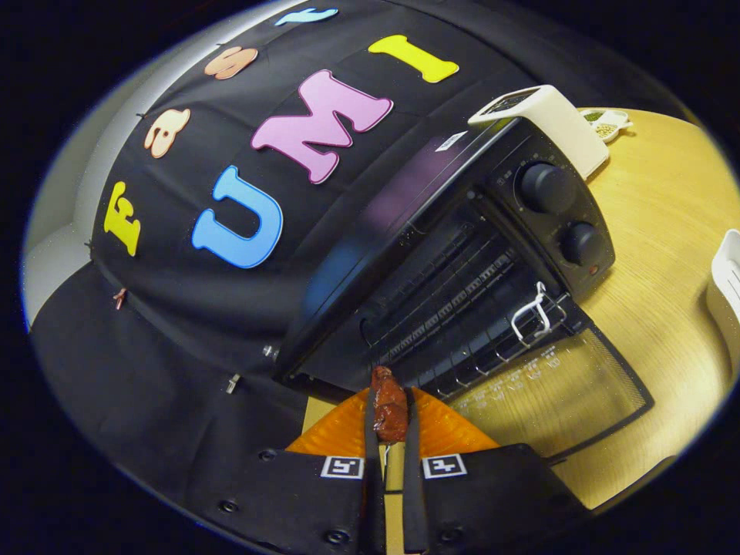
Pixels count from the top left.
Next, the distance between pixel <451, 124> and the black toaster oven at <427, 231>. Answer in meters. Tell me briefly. That's roughly 0.649 m.
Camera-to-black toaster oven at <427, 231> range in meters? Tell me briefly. The black toaster oven at <427, 231> sits about 0.147 m away.
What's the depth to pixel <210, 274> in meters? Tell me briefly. Around 0.786 m.
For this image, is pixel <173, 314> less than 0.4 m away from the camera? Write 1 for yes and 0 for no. 0
